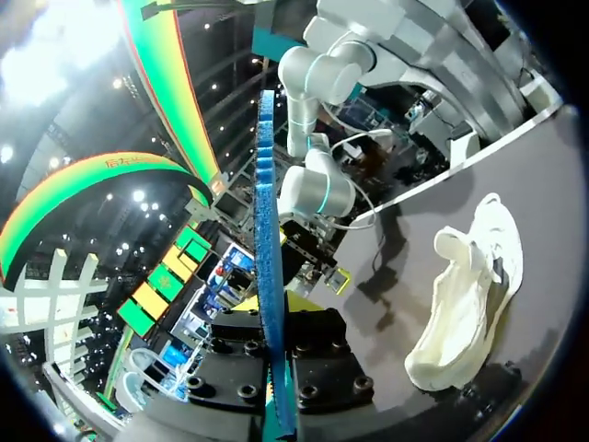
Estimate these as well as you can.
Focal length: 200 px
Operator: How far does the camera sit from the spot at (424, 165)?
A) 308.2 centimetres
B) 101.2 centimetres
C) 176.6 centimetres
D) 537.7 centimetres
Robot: C)
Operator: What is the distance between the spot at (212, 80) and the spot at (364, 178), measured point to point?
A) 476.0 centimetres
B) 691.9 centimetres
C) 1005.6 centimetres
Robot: A)
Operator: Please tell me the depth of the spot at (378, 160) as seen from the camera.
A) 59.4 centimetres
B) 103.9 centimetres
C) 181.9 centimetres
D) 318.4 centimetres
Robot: D)
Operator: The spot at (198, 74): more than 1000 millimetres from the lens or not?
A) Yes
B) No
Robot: A)
